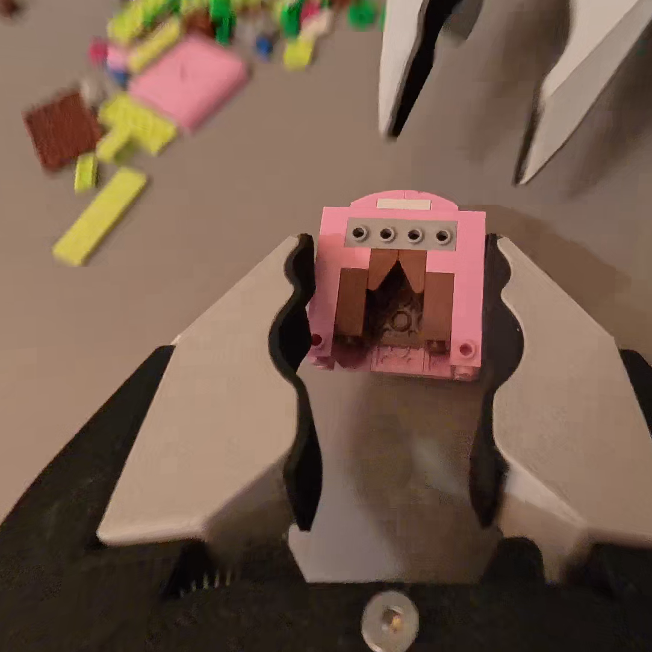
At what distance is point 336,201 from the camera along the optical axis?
210 millimetres

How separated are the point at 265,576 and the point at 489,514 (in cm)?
4.1

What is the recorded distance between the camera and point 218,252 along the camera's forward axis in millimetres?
215

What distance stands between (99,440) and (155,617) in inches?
1.30

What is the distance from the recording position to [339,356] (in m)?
0.143

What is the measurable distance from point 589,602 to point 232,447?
5.1 cm

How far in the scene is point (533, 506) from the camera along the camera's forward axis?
6.5 cm

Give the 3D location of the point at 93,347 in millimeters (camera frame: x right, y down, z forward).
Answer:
(-90, 7, 212)

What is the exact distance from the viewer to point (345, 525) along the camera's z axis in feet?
0.526

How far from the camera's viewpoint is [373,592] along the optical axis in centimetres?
5.5

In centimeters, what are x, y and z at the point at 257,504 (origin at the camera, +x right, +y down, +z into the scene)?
(-0.8, 2.4, 7.0)

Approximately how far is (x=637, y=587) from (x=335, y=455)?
12.0 centimetres

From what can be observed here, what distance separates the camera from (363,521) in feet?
0.523

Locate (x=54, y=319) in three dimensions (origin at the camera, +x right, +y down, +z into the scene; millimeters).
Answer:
(-109, -4, 222)

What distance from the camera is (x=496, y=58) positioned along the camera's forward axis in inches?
8.60

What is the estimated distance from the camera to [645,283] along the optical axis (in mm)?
161
